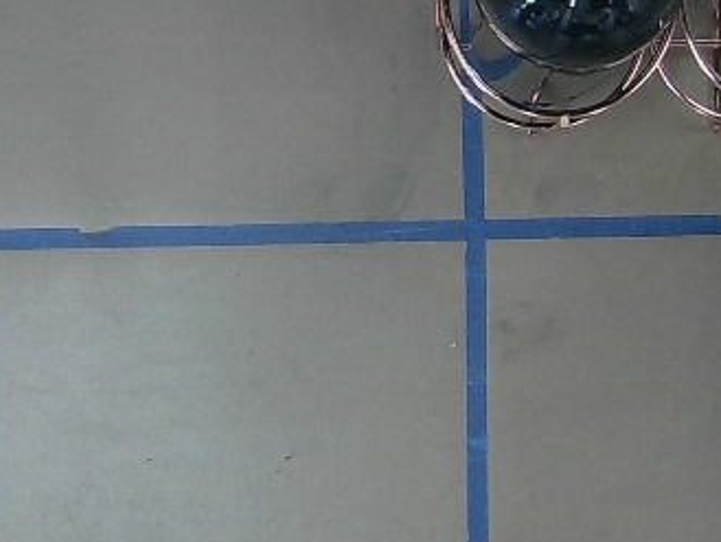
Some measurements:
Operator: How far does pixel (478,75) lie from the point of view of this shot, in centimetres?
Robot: 44.1 cm.
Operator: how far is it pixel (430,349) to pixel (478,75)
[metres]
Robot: 0.134 m.
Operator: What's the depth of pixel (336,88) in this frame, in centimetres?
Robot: 48.4 cm.
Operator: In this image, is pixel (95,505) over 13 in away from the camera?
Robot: Yes.
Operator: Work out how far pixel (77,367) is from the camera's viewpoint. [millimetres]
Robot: 506 mm.
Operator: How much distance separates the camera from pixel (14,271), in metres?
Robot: 0.505 m.
